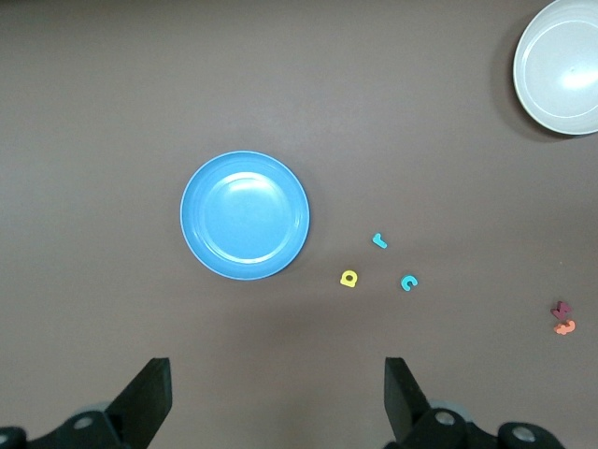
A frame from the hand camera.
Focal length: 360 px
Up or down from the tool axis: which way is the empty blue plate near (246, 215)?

up

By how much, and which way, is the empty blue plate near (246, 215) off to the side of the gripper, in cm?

7.8 cm left

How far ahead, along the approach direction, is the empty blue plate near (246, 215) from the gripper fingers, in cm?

41.3 cm

